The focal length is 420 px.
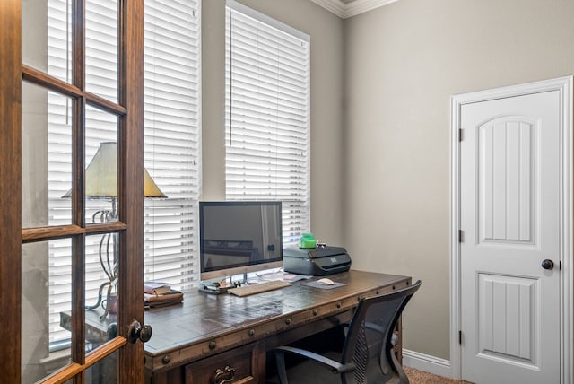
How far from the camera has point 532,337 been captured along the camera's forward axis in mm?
2799

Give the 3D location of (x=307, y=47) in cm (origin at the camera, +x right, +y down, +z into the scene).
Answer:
(17, -119, 342)

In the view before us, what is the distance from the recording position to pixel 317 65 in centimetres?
351

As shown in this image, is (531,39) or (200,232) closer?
(200,232)

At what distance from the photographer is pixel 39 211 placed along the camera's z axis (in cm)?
87

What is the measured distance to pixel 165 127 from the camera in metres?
2.41

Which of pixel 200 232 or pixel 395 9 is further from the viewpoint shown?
pixel 395 9

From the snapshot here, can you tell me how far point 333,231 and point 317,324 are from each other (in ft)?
5.48

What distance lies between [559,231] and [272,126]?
206cm

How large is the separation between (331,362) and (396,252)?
6.47ft

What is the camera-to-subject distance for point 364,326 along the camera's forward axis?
1.65m

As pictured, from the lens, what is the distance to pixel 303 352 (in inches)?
66.9

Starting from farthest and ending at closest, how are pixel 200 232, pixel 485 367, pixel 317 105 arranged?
pixel 317 105
pixel 485 367
pixel 200 232

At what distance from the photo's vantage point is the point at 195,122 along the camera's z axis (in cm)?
257

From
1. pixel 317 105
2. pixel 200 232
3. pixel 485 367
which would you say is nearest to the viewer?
pixel 200 232

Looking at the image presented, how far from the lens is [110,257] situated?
1159 mm

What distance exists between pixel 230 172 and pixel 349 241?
145 cm

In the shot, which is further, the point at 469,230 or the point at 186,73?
the point at 469,230

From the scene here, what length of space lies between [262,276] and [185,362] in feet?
4.23

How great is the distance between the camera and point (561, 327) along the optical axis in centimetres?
269

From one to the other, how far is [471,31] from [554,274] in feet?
5.87

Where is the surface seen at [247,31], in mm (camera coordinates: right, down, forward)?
(-272, -1118, 2916)

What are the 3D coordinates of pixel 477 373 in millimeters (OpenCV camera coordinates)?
(1379, 1315, 3023)
